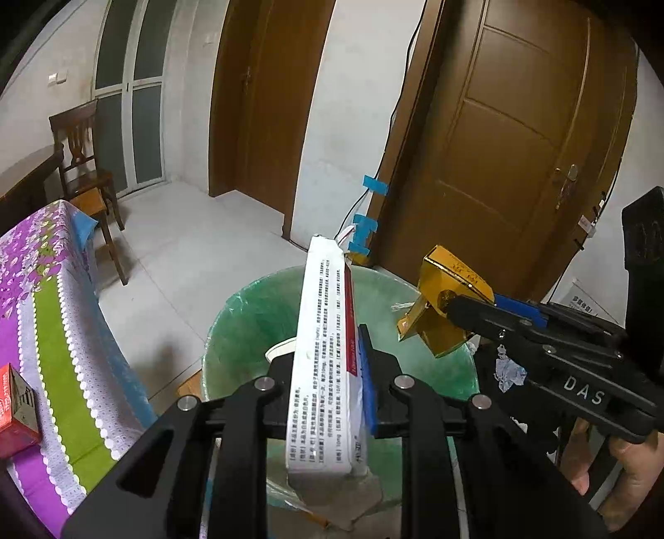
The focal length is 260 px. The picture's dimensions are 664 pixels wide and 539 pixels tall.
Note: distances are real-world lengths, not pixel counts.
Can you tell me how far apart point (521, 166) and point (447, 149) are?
14.49 inches

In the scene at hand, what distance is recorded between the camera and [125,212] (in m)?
1.481

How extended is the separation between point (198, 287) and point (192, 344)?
1.101 feet

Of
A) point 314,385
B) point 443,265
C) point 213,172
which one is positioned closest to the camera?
point 314,385

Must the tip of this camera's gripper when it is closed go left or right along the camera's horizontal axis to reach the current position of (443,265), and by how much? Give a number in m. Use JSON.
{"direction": "right", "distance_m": 0.067}

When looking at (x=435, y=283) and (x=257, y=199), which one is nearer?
(x=435, y=283)

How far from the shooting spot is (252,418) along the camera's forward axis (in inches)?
2.38

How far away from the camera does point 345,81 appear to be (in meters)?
0.894

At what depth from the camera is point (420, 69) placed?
705mm

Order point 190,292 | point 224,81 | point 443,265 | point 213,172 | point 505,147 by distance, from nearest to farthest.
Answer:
1. point 443,265
2. point 505,147
3. point 190,292
4. point 224,81
5. point 213,172

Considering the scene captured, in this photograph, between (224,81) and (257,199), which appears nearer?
(224,81)

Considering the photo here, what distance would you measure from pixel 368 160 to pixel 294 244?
0.726 metres

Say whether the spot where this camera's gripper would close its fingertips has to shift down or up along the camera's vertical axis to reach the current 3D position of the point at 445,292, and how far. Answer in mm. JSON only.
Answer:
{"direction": "up", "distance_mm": 24}

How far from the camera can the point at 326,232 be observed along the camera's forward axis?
137.3cm

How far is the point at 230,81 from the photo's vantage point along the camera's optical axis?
4.295ft

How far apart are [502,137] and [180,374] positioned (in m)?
1.690

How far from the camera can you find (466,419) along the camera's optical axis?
61 mm

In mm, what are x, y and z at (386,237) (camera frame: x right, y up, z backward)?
(297, 209, -1416)

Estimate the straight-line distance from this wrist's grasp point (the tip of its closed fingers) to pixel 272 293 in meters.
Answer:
0.141

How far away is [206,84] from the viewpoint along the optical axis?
51.36 inches

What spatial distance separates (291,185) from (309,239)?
32.9cm

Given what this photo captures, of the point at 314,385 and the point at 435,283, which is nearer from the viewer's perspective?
the point at 314,385

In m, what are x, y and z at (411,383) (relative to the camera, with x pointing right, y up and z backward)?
(0.025, -0.035, -0.075)

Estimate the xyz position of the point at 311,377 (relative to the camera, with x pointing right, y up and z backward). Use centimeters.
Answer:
(-0.7, -3.2, -7.5)

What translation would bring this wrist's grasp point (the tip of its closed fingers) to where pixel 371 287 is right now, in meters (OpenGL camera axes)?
(0.045, 0.020, -0.173)

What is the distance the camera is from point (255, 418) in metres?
0.061

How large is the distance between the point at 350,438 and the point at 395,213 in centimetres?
135.2
